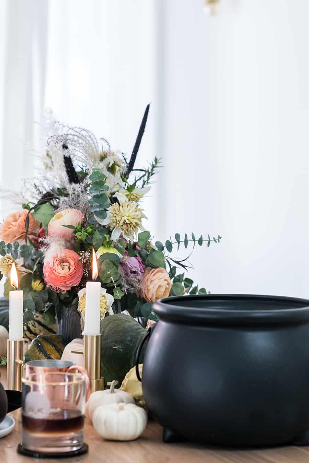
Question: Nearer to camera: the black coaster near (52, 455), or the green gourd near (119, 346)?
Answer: the black coaster

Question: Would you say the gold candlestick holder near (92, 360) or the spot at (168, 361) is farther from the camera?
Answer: the gold candlestick holder near (92, 360)

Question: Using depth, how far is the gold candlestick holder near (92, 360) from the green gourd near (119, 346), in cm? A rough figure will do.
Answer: ~13cm

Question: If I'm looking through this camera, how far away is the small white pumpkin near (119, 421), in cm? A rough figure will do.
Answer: ~131cm

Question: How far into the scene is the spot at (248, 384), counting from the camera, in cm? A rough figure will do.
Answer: ~120cm

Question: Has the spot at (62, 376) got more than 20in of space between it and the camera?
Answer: yes

